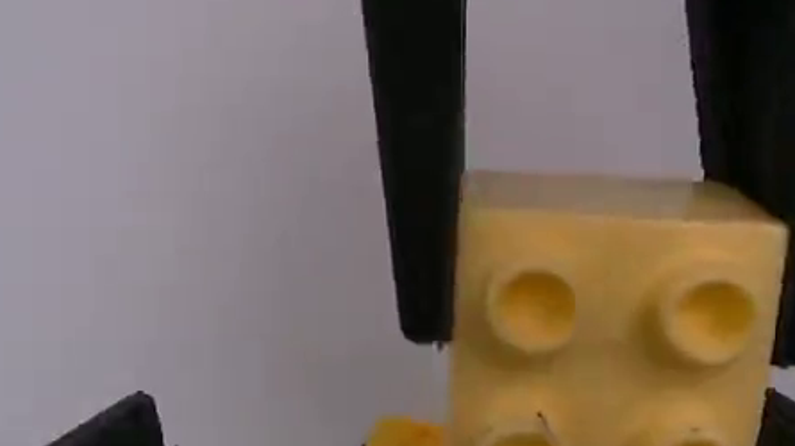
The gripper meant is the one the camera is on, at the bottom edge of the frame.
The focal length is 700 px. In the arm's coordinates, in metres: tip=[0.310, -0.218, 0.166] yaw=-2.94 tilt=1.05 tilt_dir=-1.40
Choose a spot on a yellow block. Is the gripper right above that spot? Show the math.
Yellow block: pixel (610, 364)
Going straight down, the gripper lands at: (451, 429)
Offset right in the picture ≈ 0.014 m
Offset up in the picture ≈ -0.003 m
Picture right, in the arm's axes = (cos(yaw), sin(yaw)) = (cos(-2.94), sin(-2.94)) = (-0.980, -0.200)
Picture up, in the arm's axes = (-sin(yaw), cos(yaw)) = (0.200, -0.980)
Move = offset right * picture right + offset up * picture up = 0.014 * (-0.980, -0.200) + (-0.003) * (0.200, -0.980) = (-0.014, 0.000) m
Goal = tip + move = (0.310, -0.218) + (-0.014, 0.000) = (0.296, -0.218) m
Length of the move = sqrt((-0.014)^2 + 0.000^2) = 0.014 m
Lined up (within 0.02 m)? 0.014 < 0.02, so yes
